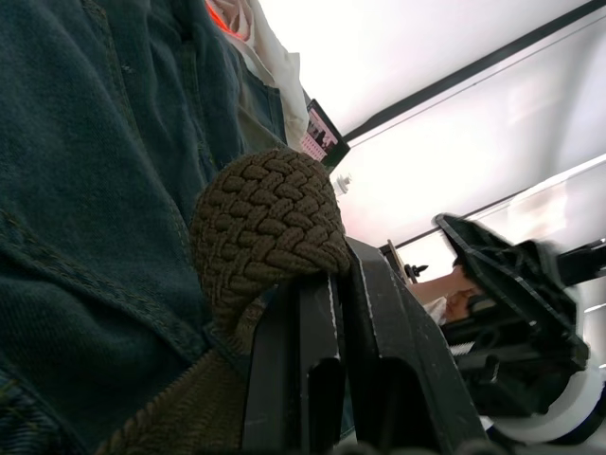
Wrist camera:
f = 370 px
What's the depth to the braided belt at (270, 232), in inches? No need to be exact. Just the number. 3
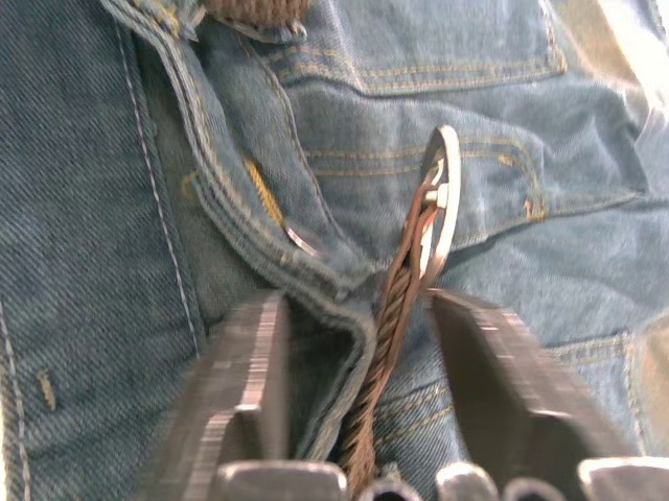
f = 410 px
What's the depth to pixel (507, 48), in inches? No need to be exact. Just the number. 8
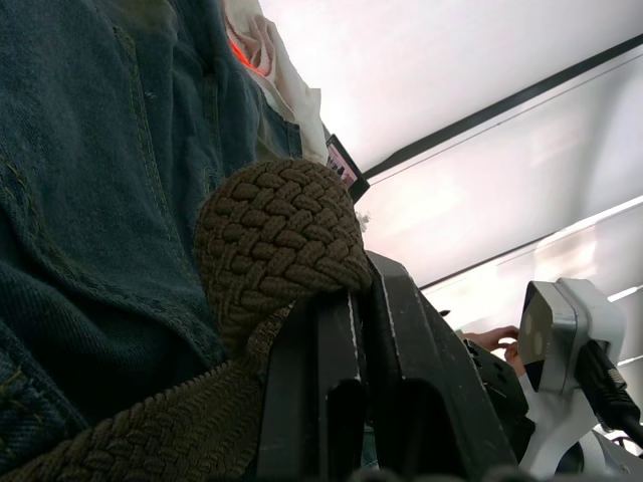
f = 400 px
What's the depth to the braided belt at (282, 241), in inches? No need to be exact. Just the number. 3
